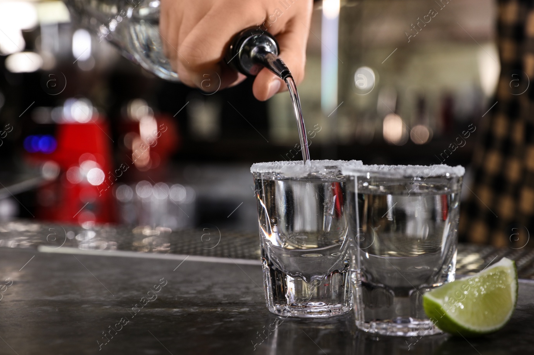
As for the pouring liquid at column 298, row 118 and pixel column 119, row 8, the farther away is pixel column 119, row 8.
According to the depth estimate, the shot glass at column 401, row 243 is 14.6 in from the camera.
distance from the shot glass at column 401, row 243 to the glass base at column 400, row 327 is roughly 1.3 in
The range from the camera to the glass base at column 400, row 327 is 14.7 in.
